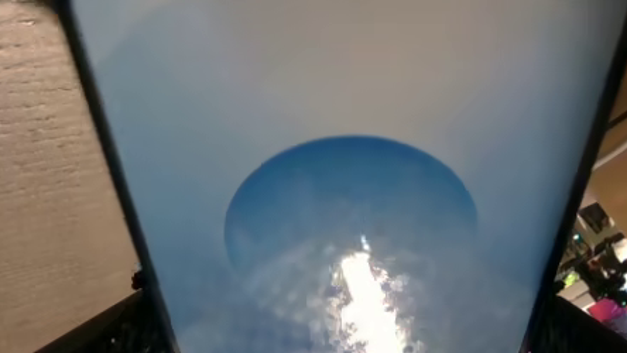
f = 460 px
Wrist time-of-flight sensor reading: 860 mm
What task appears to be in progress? The task is unclear, although the camera appears to be held close to a pale blue, dark-edged surface.
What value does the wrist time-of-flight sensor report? 860 mm
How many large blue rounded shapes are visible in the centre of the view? There is one large blue rounded shape.
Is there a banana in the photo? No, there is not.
How far into the scene is the spot at pixel column 352, row 156, counting from the camera? 7.1 centimetres
